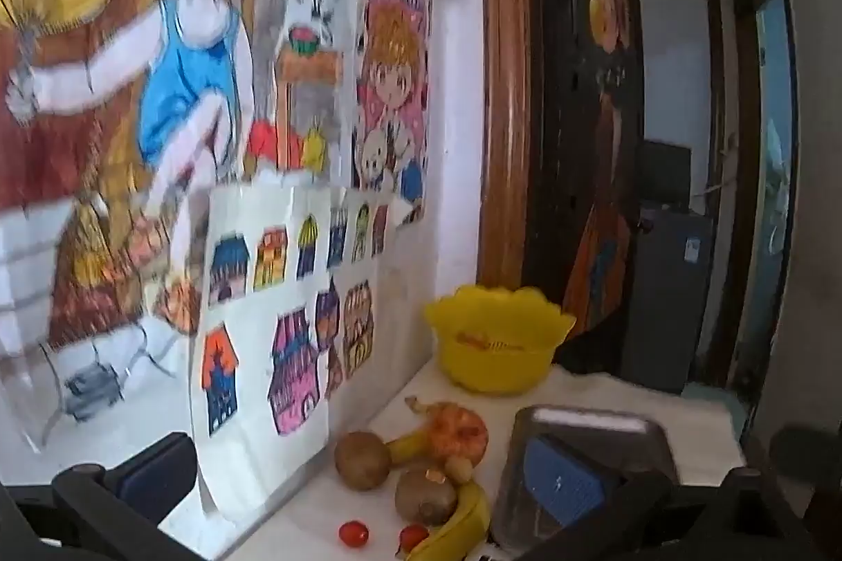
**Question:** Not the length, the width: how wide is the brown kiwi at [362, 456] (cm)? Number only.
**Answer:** 5.6

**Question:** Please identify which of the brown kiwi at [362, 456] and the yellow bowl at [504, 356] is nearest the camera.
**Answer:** brown kiwi

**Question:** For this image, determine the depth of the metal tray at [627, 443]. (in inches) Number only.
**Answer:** 22.8

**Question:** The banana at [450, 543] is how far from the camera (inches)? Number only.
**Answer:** 15.6

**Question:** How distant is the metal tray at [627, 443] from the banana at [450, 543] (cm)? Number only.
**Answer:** 32.1

